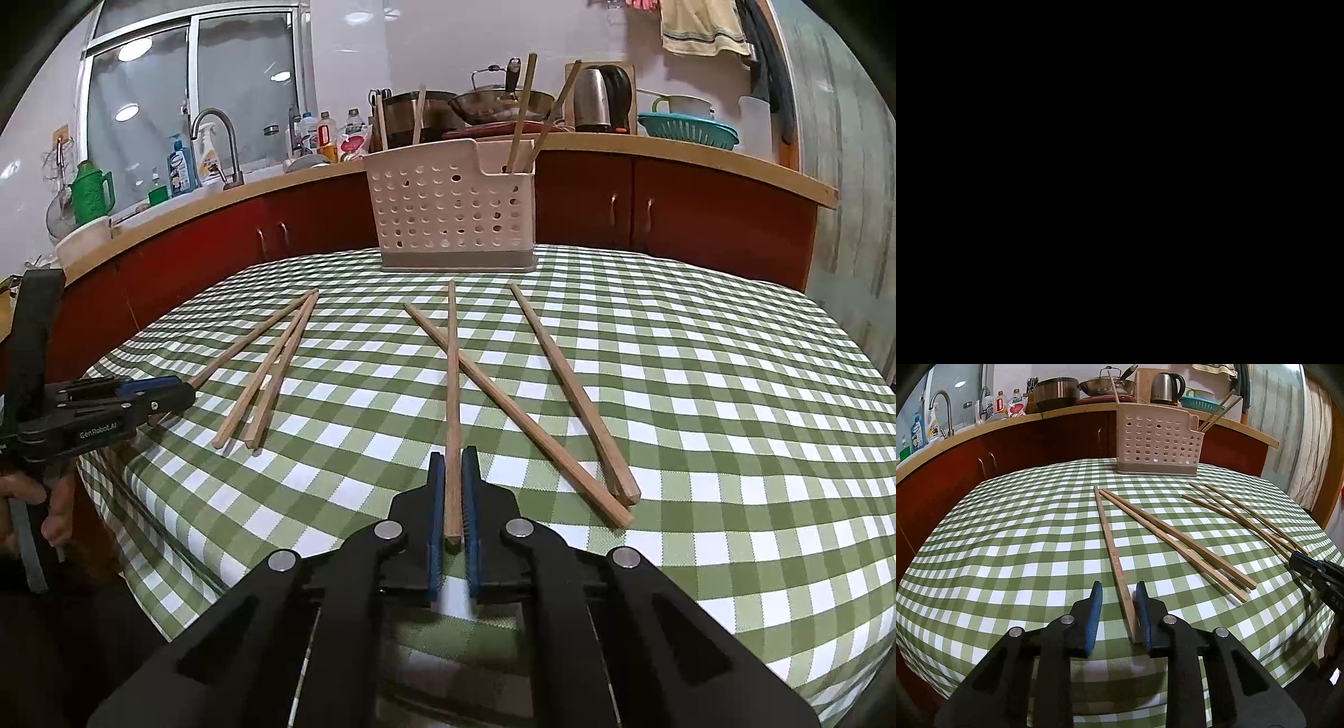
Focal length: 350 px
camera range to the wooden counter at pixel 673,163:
414 mm
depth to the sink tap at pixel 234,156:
838 mm
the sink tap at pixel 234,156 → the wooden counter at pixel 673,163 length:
1288 mm
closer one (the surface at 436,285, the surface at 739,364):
The surface at 739,364
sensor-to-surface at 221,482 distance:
135 mm
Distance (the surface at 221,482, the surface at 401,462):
93 mm
